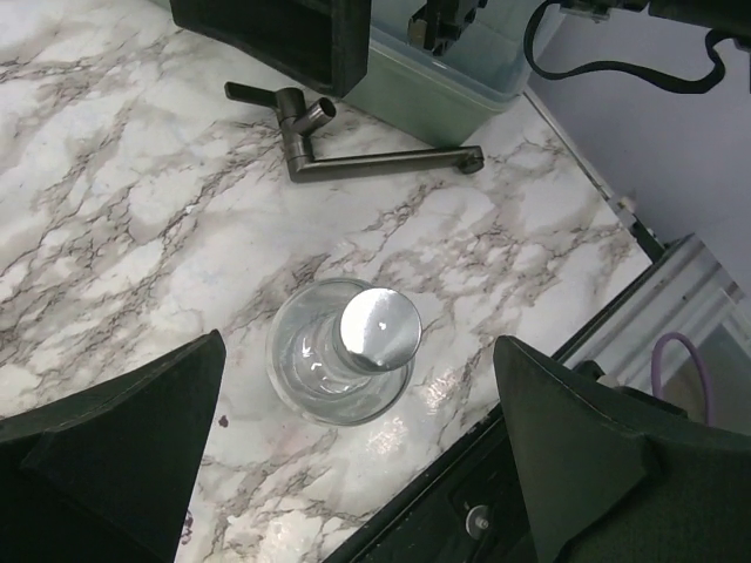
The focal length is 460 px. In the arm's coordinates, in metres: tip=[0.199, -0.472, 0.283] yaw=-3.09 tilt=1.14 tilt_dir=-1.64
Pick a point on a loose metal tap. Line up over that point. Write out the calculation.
Loose metal tap: at (353, 158)
Going straight down, the gripper lands at: (344, 353)
Offset right in the picture ≈ 0.042 m
Offset up in the picture ≈ 0.203 m
Picture right, in the arm's axes = (cos(yaw), sin(yaw)) = (cos(-3.09), sin(-3.09)) = (-0.999, -0.052)
Picture up, in the arm's axes = (-sin(yaw), cos(yaw)) = (0.052, -0.999)
Move = offset right × picture right + offset up × picture up = 0.042 × (-0.999, -0.052) + 0.203 × (0.052, -0.999) = (-0.031, -0.205) m
New position = tip + move = (0.199, -0.472) + (-0.031, -0.205) = (0.168, -0.677) m
Distance to move = √((-0.031)² + (-0.205)²) = 0.207 m
Lined up before moving (within 0.02 m)? 0.207 ≥ 0.02, so no
